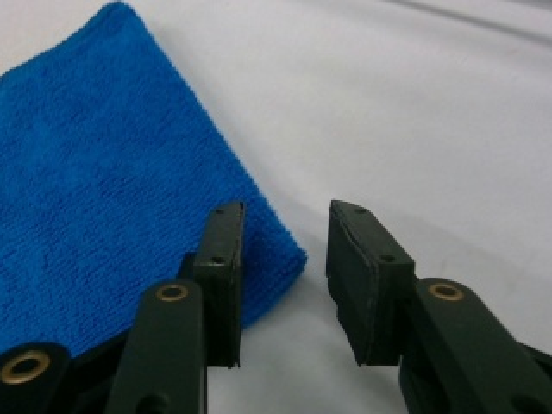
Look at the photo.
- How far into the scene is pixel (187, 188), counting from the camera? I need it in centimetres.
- Its depth is about 12.3 cm.
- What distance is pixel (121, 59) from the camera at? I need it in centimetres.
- Roughly 16.1 cm.
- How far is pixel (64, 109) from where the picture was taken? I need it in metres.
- That's 0.157 m.
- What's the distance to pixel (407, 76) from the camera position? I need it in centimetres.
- Maybe 15.1 cm.
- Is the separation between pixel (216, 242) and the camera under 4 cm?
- No
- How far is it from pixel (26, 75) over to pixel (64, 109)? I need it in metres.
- 0.034 m or so.
